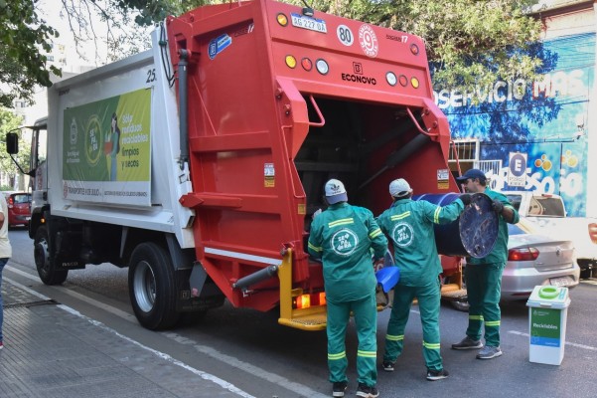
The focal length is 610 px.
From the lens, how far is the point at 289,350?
595 centimetres

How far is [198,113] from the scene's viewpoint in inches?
233

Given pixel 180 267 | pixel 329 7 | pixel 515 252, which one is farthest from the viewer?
pixel 329 7

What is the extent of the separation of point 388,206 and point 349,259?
2201 mm

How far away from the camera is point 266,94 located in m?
5.02

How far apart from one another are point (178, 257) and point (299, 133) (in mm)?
2101

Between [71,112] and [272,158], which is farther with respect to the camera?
[71,112]

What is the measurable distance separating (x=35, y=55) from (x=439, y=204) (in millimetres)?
5811

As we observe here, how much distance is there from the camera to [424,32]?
14.2 m

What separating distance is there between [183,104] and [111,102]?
1.79 meters

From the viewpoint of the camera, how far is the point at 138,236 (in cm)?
712

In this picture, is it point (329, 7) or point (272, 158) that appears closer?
point (272, 158)

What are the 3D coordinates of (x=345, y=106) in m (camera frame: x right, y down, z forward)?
(0.52, -1.02, 6.69)

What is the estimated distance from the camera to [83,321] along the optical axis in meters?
7.05

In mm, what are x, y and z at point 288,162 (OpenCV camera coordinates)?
(-80, -292, 4875)

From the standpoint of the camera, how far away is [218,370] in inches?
209

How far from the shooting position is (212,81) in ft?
18.7

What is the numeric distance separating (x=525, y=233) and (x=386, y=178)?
7.73 feet

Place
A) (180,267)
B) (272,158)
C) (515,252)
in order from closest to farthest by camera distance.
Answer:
(272,158), (180,267), (515,252)

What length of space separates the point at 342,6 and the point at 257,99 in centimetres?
952

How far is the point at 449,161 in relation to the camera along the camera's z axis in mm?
6246

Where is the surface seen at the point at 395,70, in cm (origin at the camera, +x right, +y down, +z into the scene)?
(98, -130, 612)

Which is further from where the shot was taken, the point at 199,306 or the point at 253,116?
the point at 199,306
